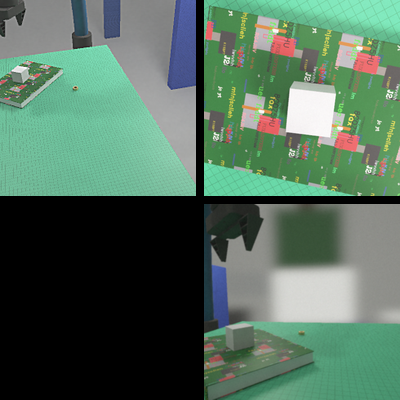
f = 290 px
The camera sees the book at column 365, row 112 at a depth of 29.2 centimeters.
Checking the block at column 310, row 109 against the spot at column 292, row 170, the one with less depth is the block at column 310, row 109.
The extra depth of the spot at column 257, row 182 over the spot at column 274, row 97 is 4.5 centimeters.
